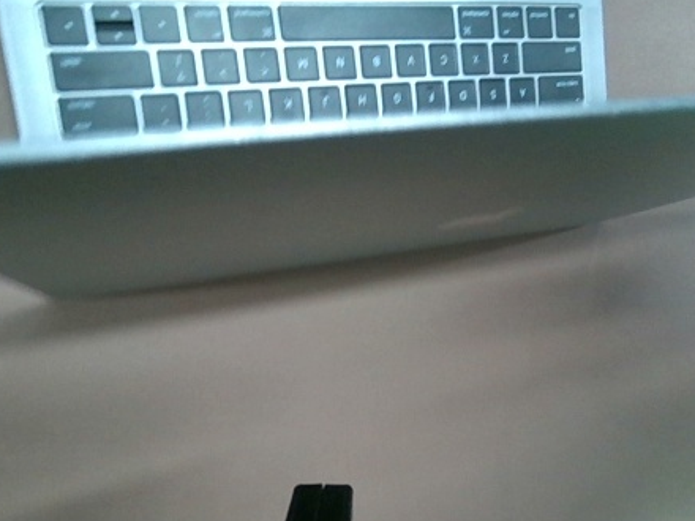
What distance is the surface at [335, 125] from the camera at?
That's 10.4cm.

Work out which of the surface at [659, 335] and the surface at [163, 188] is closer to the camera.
The surface at [163, 188] is the nearer one.

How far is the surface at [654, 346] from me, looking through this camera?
Maybe 39.5cm.

